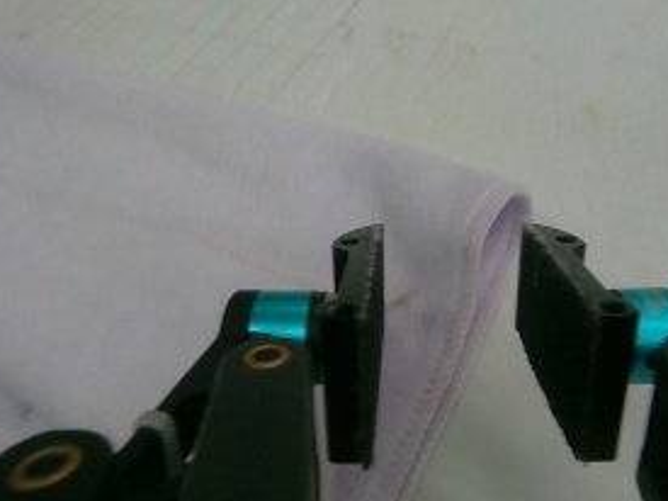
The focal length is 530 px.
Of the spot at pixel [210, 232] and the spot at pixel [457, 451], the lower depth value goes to the spot at pixel [457, 451].
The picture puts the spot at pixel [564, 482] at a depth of 12 cm.
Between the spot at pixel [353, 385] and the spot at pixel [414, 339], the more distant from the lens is the spot at pixel [414, 339].
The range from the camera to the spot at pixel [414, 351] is 14 cm.
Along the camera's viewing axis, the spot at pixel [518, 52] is 21 cm out.
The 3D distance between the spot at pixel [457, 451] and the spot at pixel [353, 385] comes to 7 cm.
